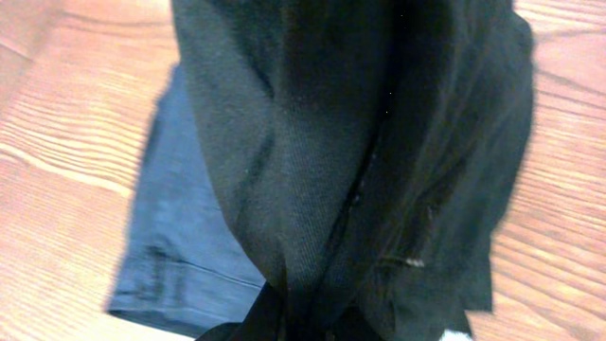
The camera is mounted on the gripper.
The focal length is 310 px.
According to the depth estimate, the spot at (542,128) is 28.2 centimetres from the camera.
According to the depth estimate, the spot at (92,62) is 40.8 centimetres from the camera.
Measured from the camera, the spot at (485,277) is 26.0 centimetres away.
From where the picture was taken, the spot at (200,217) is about 32.3 centimetres away.
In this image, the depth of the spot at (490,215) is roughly 26.8 centimetres.
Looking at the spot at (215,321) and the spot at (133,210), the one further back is the spot at (133,210).
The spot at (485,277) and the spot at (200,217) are 27.4 centimetres apart.
